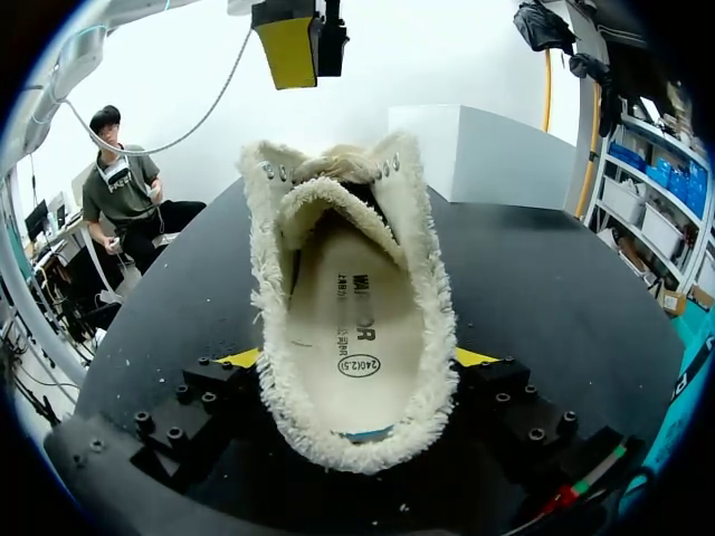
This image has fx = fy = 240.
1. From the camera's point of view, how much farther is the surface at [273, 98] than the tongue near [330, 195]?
91.6 cm
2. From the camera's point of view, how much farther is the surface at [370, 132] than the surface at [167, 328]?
108.4 cm
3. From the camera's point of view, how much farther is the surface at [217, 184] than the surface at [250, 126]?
17.1 cm
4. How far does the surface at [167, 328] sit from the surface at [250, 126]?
138.6 cm
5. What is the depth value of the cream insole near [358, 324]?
11.2 cm
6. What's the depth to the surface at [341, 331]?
10.8 cm
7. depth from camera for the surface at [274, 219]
9.6 cm
